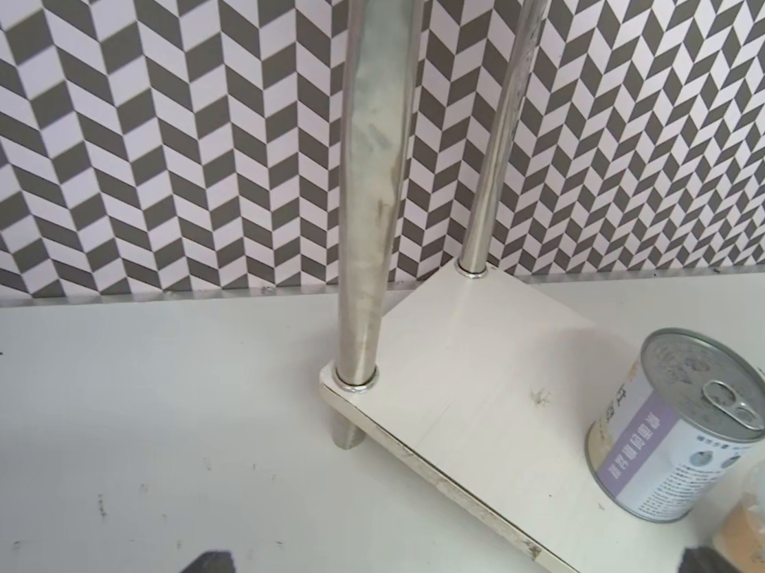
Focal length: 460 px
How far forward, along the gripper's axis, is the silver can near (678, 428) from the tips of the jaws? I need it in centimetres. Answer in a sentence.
The silver can near (678, 428) is 12.9 centimeters ahead.

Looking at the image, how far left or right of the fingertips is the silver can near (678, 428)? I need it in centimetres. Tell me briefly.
Best guess: 12.9 centimeters to the right.

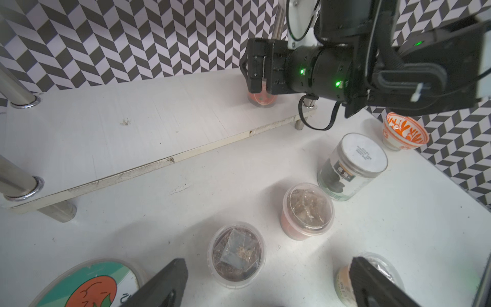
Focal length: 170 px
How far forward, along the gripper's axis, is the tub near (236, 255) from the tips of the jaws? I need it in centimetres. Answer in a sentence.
The tub near (236, 255) is 7.4 centimeters ahead.

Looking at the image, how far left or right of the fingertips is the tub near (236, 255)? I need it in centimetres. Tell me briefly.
Best guess: 2.9 centimeters to the left.

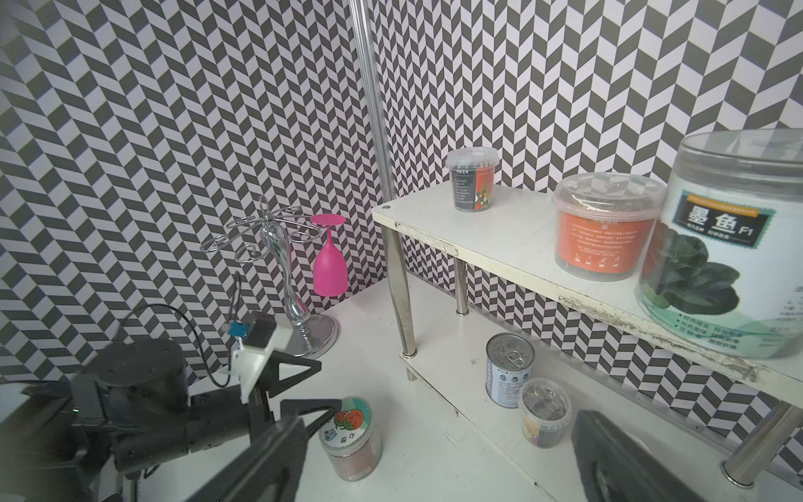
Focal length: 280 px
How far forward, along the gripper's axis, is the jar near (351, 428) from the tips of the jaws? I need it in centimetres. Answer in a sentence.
The jar near (351, 428) is 20.7 centimeters ahead.

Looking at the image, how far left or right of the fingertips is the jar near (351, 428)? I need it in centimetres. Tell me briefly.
Best guess: 11.1 centimeters to the left.

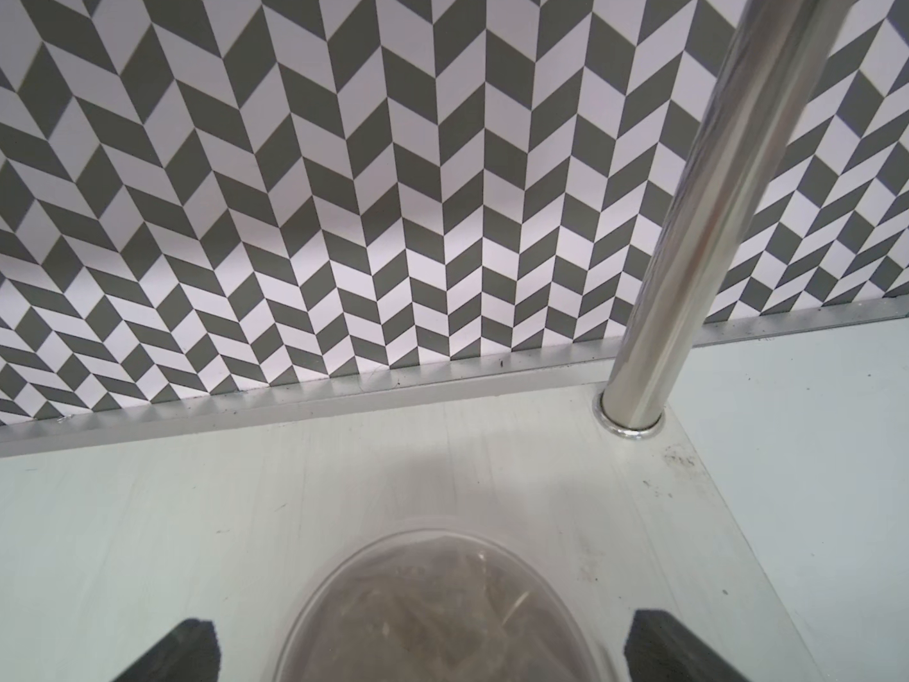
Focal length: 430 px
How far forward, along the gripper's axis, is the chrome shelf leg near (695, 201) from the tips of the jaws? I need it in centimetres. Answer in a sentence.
The chrome shelf leg near (695, 201) is 7.9 centimeters ahead.

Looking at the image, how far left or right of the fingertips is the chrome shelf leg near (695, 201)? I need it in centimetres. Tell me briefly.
Best guess: 8.5 centimeters to the right.

